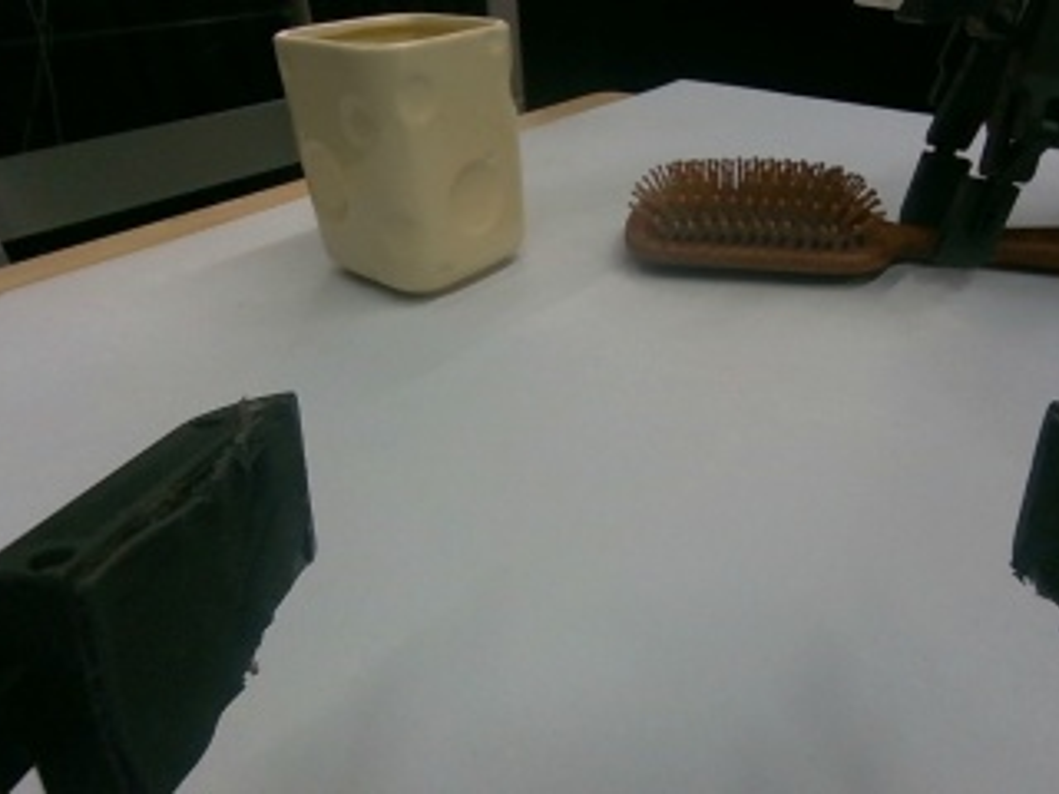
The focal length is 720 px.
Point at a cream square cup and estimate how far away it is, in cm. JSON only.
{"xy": [398, 77], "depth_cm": 27.9}
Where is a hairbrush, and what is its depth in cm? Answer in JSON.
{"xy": [769, 216], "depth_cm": 33.5}
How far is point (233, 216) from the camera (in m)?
0.467
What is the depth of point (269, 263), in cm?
37.7
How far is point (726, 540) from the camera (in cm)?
21.0
